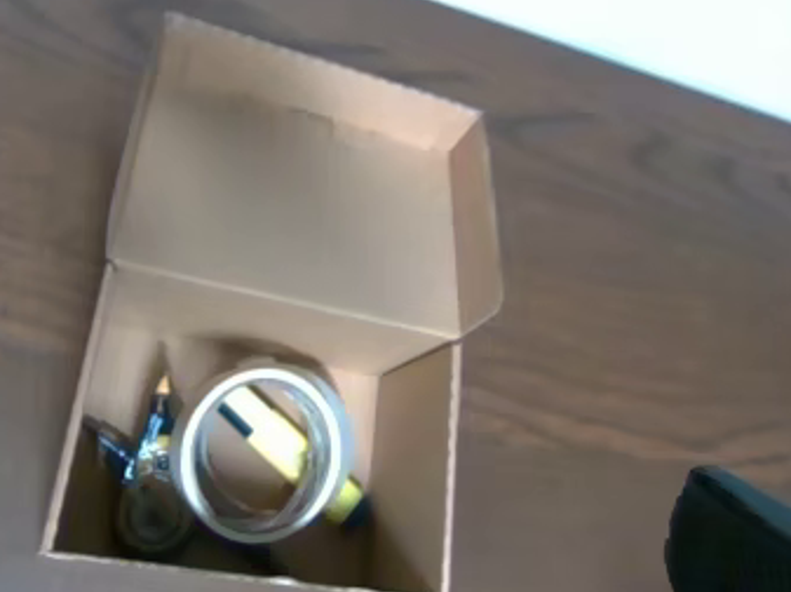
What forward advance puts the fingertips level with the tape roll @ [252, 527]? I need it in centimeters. 22.9 centimeters.
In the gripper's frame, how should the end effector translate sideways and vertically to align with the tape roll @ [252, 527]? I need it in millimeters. Left 33 millimeters and down 249 millimeters.
